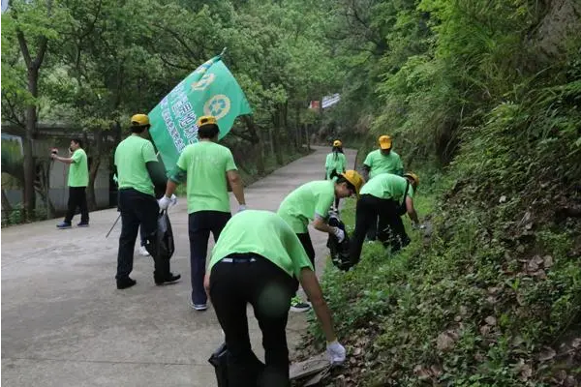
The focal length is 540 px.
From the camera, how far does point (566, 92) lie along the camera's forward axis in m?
4.00

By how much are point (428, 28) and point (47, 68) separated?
1164 cm

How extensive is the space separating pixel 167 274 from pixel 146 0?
41.5 ft

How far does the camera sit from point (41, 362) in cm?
419

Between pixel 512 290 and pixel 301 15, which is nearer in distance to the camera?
pixel 512 290

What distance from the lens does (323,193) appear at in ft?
16.4

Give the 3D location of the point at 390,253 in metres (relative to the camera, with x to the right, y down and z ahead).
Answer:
(1.19, 0.71, 6.43)

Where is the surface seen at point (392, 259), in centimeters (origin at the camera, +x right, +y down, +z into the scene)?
(110, 71, 582)

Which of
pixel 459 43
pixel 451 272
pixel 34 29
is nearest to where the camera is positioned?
pixel 451 272

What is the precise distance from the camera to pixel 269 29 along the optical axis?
819 inches

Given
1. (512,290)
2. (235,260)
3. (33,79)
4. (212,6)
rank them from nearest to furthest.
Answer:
1. (235,260)
2. (512,290)
3. (33,79)
4. (212,6)

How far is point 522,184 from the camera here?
4.84 m

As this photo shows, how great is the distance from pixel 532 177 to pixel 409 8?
1149 cm

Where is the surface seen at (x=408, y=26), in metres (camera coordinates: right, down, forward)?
(3.25, -4.62, 14.98)

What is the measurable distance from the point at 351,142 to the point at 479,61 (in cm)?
3686

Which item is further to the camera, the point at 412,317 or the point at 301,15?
the point at 301,15

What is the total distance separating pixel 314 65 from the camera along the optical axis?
2745cm

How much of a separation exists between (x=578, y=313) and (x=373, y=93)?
59.7ft

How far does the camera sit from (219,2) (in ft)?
62.5

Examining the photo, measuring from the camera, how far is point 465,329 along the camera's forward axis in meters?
3.44

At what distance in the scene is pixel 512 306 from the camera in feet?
11.3

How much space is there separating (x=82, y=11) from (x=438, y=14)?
1105 centimetres

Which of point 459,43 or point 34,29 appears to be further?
point 34,29
